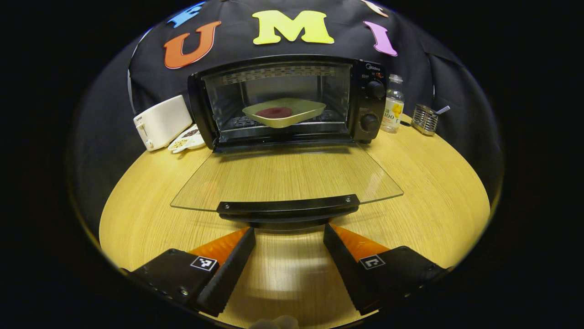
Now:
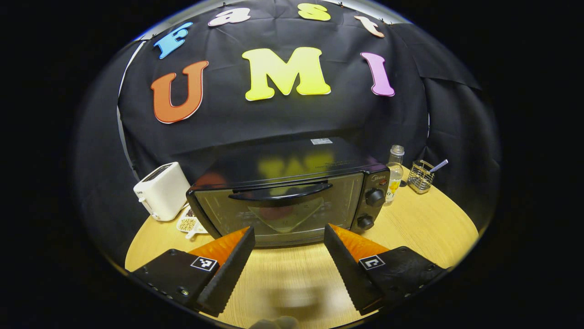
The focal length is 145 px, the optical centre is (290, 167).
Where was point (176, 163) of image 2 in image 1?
[179, 96]
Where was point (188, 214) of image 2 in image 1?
[182, 137]
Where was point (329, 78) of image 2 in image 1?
[332, 33]
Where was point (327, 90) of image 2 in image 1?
[331, 41]
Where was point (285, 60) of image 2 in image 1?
[292, 18]
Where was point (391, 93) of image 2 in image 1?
[394, 54]
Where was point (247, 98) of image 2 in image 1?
[255, 42]
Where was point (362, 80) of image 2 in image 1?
[365, 39]
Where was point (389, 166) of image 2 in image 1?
[388, 91]
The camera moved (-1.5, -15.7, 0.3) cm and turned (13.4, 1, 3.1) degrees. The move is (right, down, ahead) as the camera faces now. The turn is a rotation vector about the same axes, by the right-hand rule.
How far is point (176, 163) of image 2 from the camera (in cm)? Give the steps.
Same point in image 1: (179, 96)
Lens distortion: too large to triangulate
Estimated depth ≈ 41.0 cm
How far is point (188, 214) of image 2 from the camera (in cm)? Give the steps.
Same point in image 1: (182, 137)
Lens distortion: too large to triangulate
Estimated depth ≈ 33.8 cm
